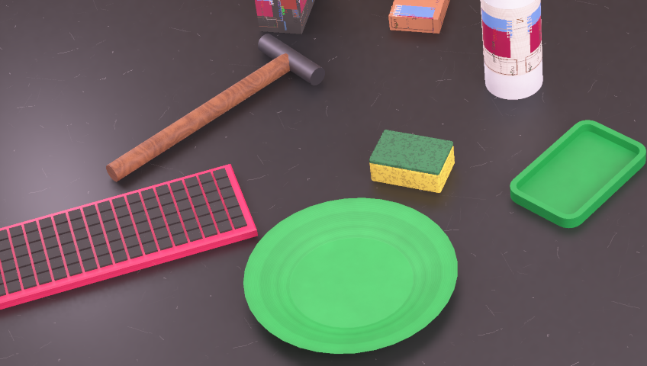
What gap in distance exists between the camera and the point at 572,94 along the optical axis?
2.357 meters

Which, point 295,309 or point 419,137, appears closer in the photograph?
point 295,309

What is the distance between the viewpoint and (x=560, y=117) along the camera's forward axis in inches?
91.61

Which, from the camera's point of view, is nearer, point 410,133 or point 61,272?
point 61,272

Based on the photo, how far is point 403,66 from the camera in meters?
2.434

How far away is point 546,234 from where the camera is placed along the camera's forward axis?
2175mm

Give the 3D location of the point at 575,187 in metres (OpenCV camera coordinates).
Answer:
(0.311, 0.006, 2.224)

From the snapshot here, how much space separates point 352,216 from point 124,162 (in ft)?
1.036

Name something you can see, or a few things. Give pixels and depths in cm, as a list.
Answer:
- keyboard (122, 235): 223.2 cm
- sponge (412, 161): 224.0 cm

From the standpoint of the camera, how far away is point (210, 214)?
7.356ft

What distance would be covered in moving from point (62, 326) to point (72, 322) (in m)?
0.013

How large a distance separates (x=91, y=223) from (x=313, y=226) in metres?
0.280

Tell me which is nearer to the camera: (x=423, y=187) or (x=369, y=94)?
(x=423, y=187)

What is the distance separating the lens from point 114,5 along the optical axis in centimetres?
260.3

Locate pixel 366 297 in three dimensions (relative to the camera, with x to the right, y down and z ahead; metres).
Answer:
(0.051, 0.135, 2.125)

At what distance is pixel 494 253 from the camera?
2.161 meters

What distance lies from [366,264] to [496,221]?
0.171 m

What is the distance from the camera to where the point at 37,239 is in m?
2.239
